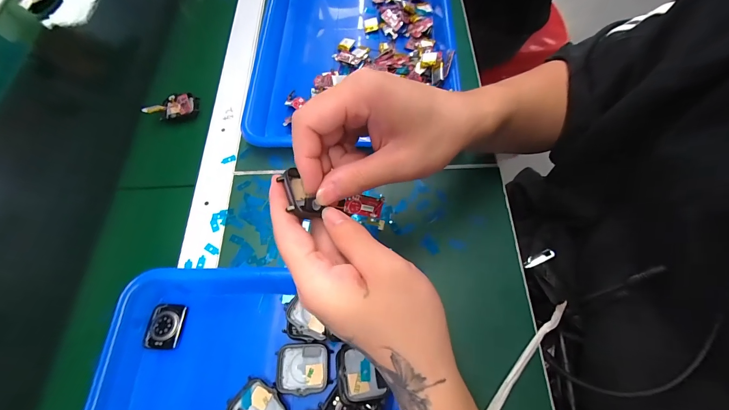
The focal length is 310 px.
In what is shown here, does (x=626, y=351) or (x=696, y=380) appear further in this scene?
(x=626, y=351)

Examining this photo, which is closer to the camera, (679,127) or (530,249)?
(679,127)

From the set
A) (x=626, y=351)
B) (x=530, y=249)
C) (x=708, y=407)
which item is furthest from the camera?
(x=530, y=249)

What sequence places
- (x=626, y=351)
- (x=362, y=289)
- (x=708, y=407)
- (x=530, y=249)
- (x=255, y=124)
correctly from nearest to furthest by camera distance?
(x=362, y=289)
(x=708, y=407)
(x=626, y=351)
(x=255, y=124)
(x=530, y=249)

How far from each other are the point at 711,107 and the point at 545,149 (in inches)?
5.29

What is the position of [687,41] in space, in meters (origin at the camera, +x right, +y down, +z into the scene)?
(0.220, -0.112, 0.214)

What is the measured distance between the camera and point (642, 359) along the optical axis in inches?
10.34

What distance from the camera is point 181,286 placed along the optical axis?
0.289 metres

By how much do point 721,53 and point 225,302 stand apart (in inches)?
16.37

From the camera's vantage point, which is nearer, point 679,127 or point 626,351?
point 679,127

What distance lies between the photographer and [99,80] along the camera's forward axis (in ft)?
3.282

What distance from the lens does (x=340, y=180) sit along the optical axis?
7.76 inches

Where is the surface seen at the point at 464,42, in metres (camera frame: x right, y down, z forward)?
(0.139, -0.228, 0.438)

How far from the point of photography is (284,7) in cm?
48.3

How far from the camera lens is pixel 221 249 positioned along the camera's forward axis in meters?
0.321

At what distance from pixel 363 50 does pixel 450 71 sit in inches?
4.65

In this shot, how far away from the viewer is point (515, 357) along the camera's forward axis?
0.273 meters

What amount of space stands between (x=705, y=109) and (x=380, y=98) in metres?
0.229

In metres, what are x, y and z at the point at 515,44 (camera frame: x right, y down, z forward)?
(0.354, -0.377, 0.734)

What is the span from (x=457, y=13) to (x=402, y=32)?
9.0cm

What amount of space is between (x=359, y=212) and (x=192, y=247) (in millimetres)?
206

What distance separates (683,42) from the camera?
21.6 centimetres

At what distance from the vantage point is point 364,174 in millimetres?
195
